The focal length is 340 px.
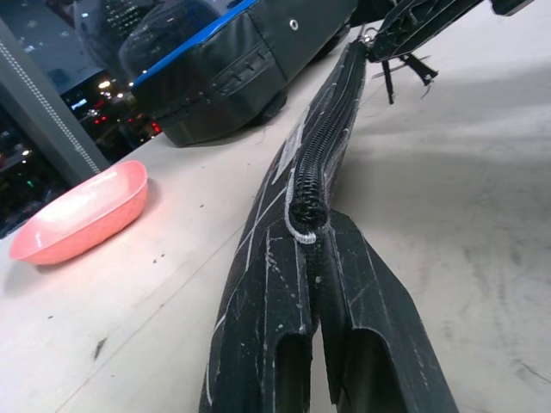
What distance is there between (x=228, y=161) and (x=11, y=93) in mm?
550

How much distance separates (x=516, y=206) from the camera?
0.549 ft

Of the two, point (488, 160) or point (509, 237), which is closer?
point (509, 237)

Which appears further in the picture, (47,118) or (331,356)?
(47,118)

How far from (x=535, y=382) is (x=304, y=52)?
1.439ft

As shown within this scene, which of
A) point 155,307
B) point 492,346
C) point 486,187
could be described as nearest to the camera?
point 492,346

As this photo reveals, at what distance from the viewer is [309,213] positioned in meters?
0.080

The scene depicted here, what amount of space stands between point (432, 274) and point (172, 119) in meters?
0.415

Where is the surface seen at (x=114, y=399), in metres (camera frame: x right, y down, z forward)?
(-0.083, 0.099, 0.171)

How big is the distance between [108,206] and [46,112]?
431 millimetres

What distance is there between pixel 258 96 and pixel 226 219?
0.622 ft

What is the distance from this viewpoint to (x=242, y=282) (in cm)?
6.8

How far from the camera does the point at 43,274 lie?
335 mm

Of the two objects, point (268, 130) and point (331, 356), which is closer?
point (331, 356)

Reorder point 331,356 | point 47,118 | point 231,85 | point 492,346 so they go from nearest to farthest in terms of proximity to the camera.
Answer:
point 331,356 < point 492,346 < point 231,85 < point 47,118

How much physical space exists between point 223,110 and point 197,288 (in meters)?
0.256

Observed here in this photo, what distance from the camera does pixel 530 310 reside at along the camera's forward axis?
0.125m

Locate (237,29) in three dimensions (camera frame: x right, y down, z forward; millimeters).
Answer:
(-44, -195, 372)

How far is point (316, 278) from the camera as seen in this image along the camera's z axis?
0.237ft

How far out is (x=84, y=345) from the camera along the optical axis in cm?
21.8

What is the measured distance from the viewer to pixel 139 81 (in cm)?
46.1

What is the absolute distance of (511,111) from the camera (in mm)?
238

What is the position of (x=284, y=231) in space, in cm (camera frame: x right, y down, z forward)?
(0.2, 0.6, 7.7)
